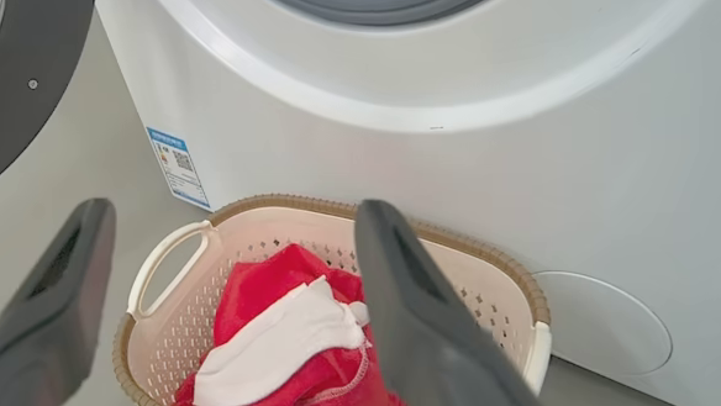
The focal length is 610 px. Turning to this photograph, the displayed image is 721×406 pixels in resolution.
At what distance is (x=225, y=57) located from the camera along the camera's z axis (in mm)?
503

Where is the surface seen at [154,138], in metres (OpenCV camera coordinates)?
(-0.232, -0.070, 0.663)

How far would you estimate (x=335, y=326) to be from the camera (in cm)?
40.5

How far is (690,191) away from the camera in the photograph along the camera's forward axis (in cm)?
37.5

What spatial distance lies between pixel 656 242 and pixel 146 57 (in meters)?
0.44

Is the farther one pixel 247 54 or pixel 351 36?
pixel 247 54

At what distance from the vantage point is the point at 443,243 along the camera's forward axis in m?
0.49

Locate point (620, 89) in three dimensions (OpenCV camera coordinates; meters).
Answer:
(0.133, -0.061, 0.353)

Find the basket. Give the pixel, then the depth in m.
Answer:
[511,281], 0.464 m

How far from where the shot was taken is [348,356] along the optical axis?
1.292 feet

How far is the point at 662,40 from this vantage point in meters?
0.33

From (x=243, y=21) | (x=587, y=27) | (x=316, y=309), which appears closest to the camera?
(x=587, y=27)

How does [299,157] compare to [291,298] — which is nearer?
[291,298]

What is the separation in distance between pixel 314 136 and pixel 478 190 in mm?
136

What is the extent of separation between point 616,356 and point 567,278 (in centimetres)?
7.3

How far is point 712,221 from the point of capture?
382 mm

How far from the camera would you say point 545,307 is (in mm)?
443

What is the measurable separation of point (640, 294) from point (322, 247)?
0.748 feet
